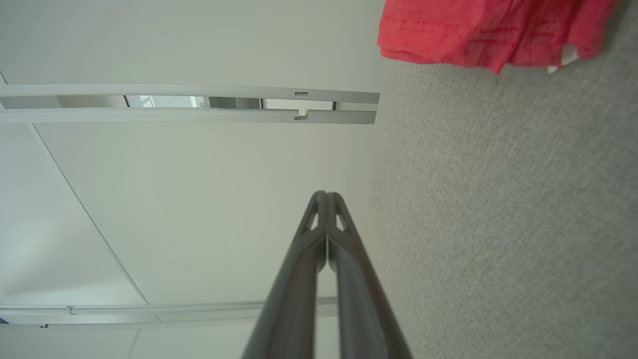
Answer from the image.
* **the spot at <261, 271> camera distance:** 111.8 cm.
* **the spot at <426, 128> observed depth:** 23.6 cm.
* **est. distance the spot at <579, 25> to the spot at <72, 336>:** 195.0 cm.
* **foreground pick, the spot at <79, 202> vs the spot at <329, 90>:** The spot at <329, 90>.
* **the spot at <178, 269> z-depth:** 106.0 cm.
* **the spot at <72, 336>/the spot at <579, 25> closer to camera:** The spot at <579, 25>.
